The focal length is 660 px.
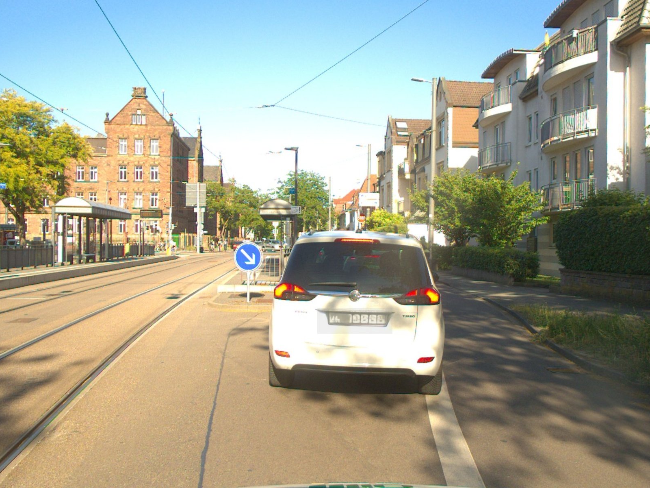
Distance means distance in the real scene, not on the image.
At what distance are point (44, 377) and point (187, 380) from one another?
1.65 m

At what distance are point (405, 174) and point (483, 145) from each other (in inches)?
928

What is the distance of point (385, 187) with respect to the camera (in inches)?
2822

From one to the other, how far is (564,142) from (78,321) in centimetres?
2177

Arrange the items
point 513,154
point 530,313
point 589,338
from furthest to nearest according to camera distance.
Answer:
point 513,154 → point 530,313 → point 589,338

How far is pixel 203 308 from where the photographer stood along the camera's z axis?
14.8 meters

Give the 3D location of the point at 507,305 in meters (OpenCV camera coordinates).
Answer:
(4.48, 1.44, 16.13)

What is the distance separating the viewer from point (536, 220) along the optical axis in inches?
1111

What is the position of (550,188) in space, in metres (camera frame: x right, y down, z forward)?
(9.70, -2.28, 28.23)

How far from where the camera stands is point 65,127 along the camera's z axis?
5529cm

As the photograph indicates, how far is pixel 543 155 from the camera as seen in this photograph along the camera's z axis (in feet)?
102

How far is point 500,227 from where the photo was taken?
92.8ft

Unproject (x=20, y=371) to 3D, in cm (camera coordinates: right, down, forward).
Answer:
(-359, 144, 775)

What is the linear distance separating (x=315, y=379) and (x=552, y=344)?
587 centimetres

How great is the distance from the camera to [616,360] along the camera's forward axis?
8.49 meters

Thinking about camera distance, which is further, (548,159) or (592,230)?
(548,159)

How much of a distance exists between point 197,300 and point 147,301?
124 centimetres

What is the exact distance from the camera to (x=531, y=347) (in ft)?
33.6

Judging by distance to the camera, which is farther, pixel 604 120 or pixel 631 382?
pixel 604 120

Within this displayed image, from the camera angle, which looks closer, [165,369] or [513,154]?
[165,369]

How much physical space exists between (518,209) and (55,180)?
44140 mm

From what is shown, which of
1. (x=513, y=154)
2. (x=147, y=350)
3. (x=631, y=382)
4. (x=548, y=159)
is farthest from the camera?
(x=513, y=154)

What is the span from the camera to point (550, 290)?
1963cm
